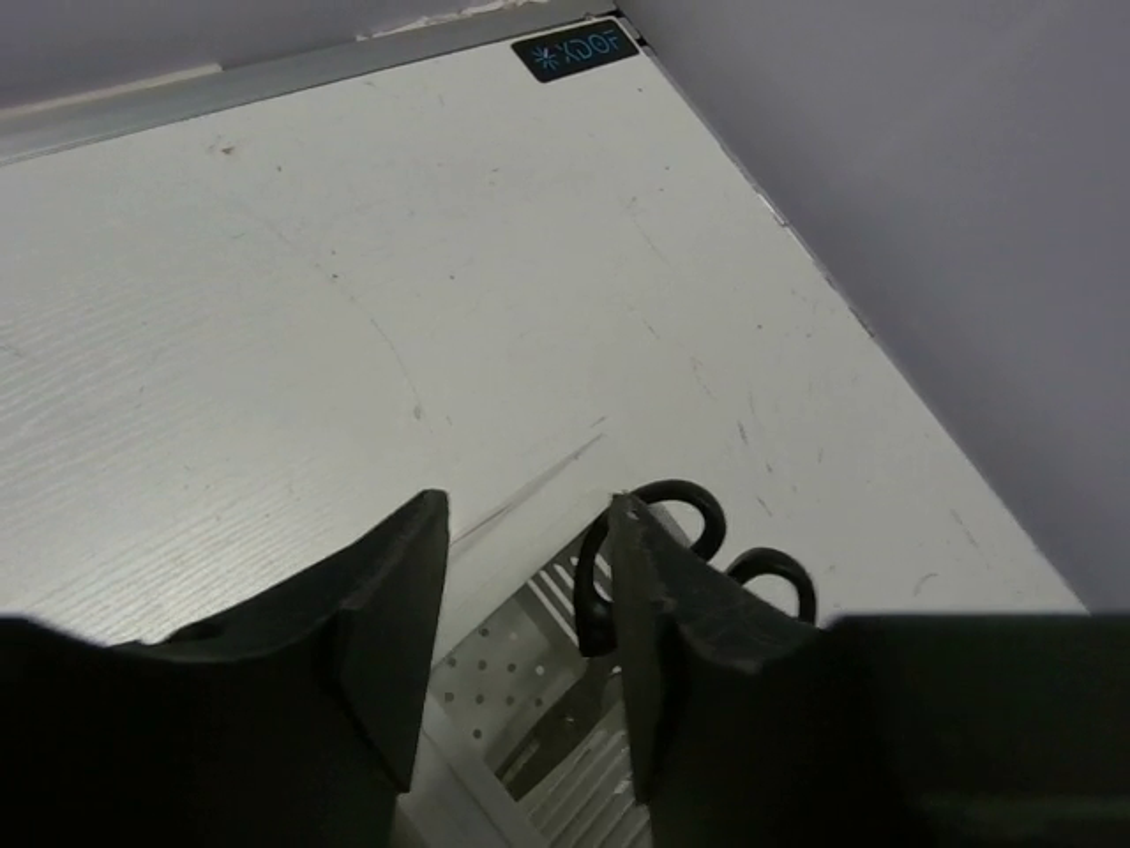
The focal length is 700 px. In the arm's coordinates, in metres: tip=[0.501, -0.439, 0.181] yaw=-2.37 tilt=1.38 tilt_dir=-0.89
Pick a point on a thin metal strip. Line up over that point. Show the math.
Thin metal strip: at (210, 85)
Going straight down, the gripper lands at: (480, 545)
Offset right in the picture ≈ -0.115 m
Offset up in the picture ≈ 0.261 m
Picture right, in the arm's axes = (cos(yaw), sin(yaw)) = (cos(-2.37), sin(-2.37)) = (-0.717, -0.697)
Picture up, in the arm's axes = (-sin(yaw), cos(yaw)) = (0.697, -0.717)
Move = offset right * picture right + offset up * picture up = -0.115 * (-0.717, -0.697) + 0.261 * (0.697, -0.717) = (0.264, -0.107) m
New position = tip + move = (0.501, -0.439) + (0.264, -0.107) = (0.765, -0.546) m
Distance to move = sqrt(0.264^2 + (-0.107)^2) = 0.285 m
Lined up before moving (within 0.02 m)? 0.285 >= 0.02, so no
